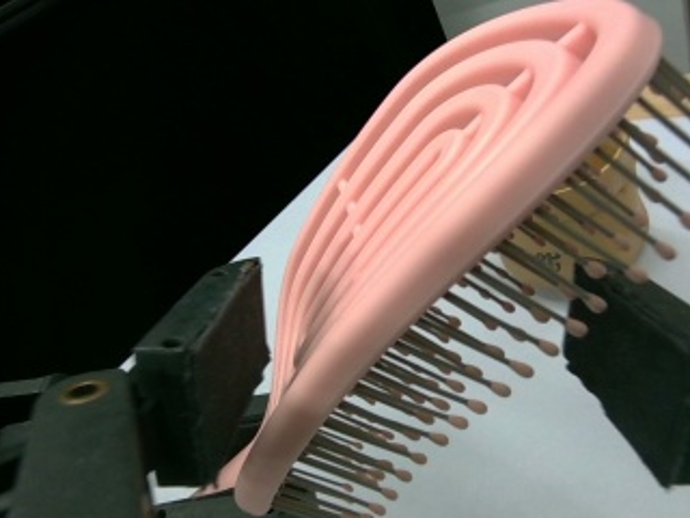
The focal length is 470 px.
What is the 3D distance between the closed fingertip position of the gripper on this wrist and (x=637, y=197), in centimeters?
18.2

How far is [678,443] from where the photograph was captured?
0.062 m

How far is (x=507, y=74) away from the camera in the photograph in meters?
0.078

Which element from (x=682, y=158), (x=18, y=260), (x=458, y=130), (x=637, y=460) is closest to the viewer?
(x=458, y=130)

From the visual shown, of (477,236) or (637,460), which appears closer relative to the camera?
(477,236)

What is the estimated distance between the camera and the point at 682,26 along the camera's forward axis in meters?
1.132

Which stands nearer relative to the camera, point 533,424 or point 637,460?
point 637,460

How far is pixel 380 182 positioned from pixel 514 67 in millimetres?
34

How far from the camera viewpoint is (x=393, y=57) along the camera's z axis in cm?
146.1

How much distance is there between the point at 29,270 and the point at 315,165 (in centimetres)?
87.4

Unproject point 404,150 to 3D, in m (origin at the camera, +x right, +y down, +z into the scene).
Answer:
(0.012, -0.022, 0.094)

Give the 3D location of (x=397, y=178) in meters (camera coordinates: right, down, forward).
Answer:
(0.011, -0.016, 0.093)

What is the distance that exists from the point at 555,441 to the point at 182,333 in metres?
0.196

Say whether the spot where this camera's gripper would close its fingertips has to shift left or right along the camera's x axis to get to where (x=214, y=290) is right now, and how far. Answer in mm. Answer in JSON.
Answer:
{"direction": "left", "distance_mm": 41}

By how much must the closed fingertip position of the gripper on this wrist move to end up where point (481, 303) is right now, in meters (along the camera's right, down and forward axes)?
(0.072, 0.022, 0.184)

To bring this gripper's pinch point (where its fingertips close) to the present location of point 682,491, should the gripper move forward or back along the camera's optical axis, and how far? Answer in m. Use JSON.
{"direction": "forward", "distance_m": 0.059}

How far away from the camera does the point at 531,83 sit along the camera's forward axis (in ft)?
0.231

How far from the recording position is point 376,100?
1.619 metres

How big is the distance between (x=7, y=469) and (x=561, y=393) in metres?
0.223

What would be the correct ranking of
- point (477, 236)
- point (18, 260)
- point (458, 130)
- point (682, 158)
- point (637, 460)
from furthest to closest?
point (18, 260), point (682, 158), point (637, 460), point (458, 130), point (477, 236)

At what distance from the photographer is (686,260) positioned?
0.238 m

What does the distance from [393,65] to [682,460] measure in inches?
61.52

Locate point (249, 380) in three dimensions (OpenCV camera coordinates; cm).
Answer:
(-1.9, 2.4, 9.4)

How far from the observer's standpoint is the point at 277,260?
486 millimetres

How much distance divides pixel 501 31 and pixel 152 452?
94 millimetres

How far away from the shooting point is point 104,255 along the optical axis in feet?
3.721
